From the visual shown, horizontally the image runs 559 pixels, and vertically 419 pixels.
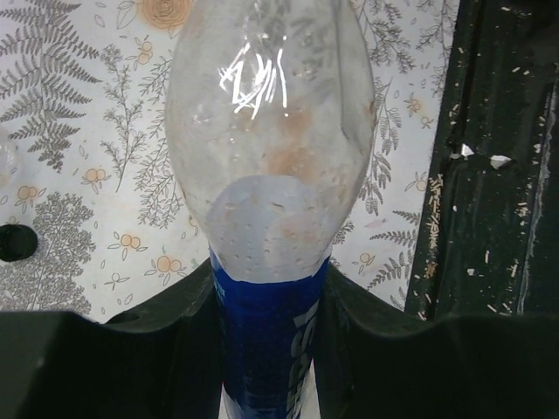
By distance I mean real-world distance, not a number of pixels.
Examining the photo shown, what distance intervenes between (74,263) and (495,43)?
38.8cm

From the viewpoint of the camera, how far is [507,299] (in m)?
0.272

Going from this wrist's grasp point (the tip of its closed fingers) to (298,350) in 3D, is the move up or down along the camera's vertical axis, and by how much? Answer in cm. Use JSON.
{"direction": "down", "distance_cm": 2.2}

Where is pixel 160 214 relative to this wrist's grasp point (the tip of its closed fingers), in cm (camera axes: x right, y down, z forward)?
(-9.0, -1.7, 12.9)

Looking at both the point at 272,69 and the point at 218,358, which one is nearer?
the point at 272,69

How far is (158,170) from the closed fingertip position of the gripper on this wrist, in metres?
0.167

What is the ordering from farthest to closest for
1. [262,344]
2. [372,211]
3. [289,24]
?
[372,211]
[262,344]
[289,24]

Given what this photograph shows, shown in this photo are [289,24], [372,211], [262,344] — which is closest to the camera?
[289,24]

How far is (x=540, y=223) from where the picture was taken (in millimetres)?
267

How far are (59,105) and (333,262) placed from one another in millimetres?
260

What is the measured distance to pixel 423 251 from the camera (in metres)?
0.283

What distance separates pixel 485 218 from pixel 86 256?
32.6 centimetres

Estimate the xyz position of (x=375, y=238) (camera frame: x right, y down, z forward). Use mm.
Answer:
(81, 21, 272)

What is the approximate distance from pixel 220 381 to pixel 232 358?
1.8 centimetres

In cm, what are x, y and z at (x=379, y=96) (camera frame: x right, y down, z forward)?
(8.6, -9.3, 27.3)

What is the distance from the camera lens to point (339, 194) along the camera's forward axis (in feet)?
0.261

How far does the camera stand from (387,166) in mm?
273

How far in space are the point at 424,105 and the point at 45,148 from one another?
31.2cm

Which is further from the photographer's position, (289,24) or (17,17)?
(17,17)

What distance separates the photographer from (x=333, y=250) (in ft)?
0.897

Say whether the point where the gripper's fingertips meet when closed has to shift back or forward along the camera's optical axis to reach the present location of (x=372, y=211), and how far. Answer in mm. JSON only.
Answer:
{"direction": "forward", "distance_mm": 123}

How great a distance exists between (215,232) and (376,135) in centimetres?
22.4

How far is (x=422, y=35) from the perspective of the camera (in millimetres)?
273

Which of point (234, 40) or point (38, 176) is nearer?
point (234, 40)

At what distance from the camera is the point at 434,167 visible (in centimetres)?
27.5

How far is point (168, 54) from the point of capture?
280 millimetres

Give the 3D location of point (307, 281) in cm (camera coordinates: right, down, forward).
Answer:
(0.9, 1.8, 8.8)
